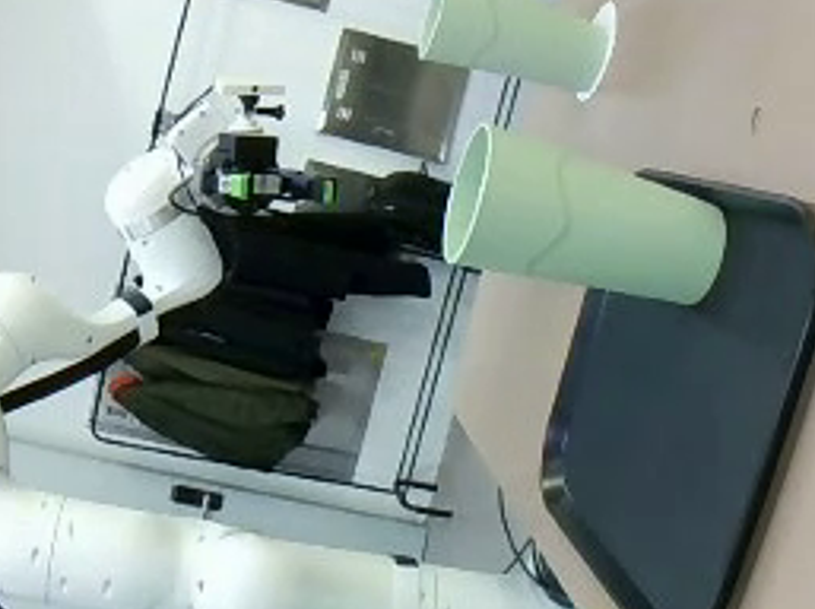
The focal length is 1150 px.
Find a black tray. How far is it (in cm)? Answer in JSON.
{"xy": [673, 417], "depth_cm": 70.4}
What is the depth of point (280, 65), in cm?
419.4
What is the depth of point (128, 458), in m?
4.465
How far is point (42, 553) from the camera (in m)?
1.090
